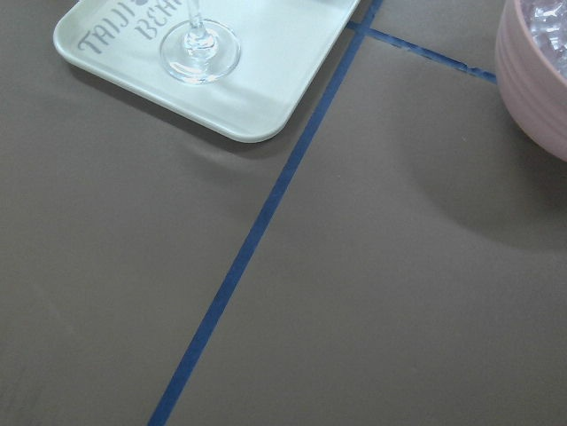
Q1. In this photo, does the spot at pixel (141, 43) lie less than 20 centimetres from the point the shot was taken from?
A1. no

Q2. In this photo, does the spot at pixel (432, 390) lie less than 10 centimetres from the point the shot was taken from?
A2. no

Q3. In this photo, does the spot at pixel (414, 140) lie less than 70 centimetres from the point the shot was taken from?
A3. yes

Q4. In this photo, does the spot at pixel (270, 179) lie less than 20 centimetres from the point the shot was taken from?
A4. no

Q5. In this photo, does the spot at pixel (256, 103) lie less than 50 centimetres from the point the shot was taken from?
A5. yes

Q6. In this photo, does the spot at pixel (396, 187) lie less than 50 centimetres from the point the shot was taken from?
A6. yes

